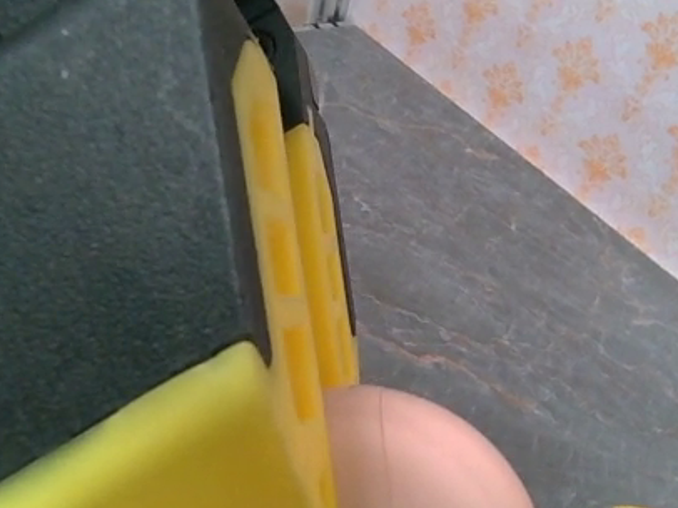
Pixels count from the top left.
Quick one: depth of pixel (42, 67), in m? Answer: Somewhere near 0.06 m.
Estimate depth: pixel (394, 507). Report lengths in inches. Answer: Around 3 in.
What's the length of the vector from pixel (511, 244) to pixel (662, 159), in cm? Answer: Straight line: 17 cm.
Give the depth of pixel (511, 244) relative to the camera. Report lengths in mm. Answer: Approximately 565 mm.
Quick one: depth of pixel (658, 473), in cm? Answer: The depth is 41 cm.
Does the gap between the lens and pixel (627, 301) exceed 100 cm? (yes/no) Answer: No.
